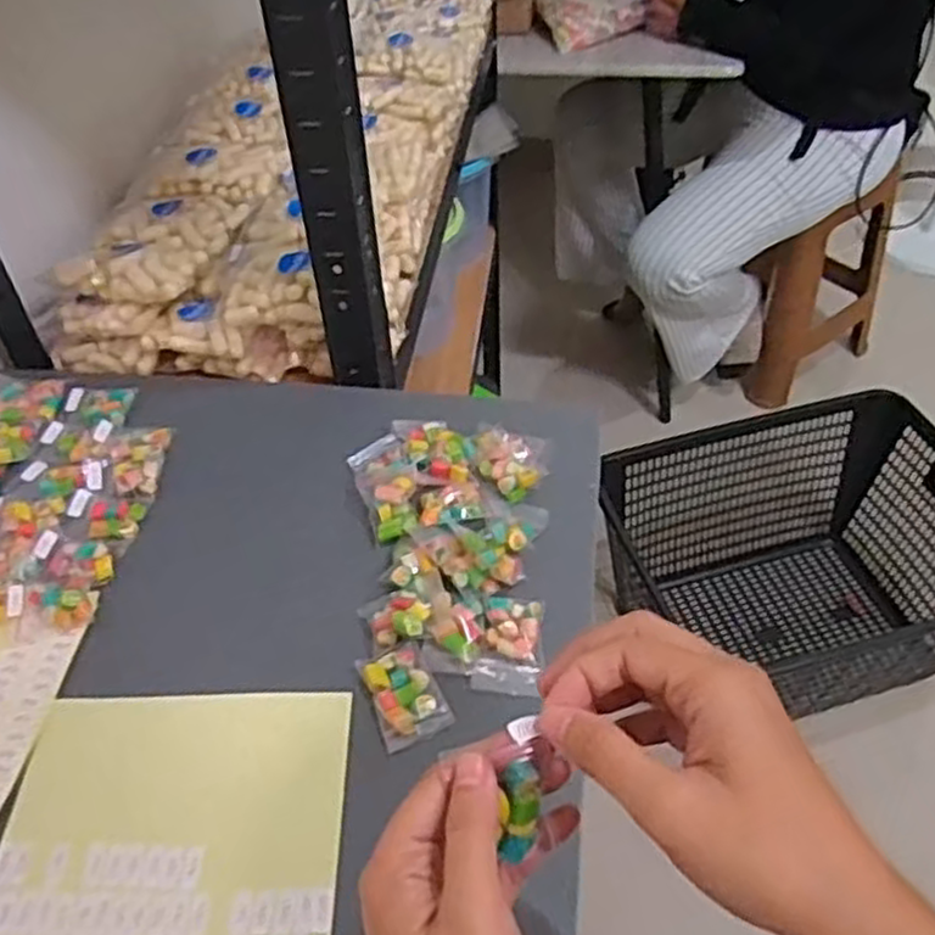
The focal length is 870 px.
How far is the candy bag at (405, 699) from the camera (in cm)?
46.3
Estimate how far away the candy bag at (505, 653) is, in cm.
48.4
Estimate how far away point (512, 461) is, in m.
0.57
